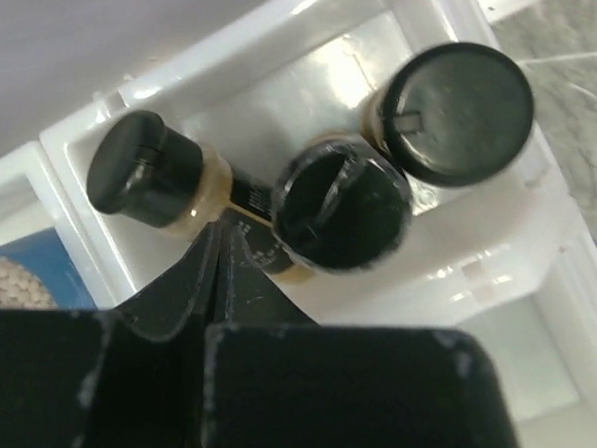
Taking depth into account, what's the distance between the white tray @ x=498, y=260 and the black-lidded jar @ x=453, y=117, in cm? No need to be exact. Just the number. 6
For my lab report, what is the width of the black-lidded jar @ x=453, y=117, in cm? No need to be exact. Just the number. 4
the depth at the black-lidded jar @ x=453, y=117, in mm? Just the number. 128
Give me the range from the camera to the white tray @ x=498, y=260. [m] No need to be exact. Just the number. 0.16
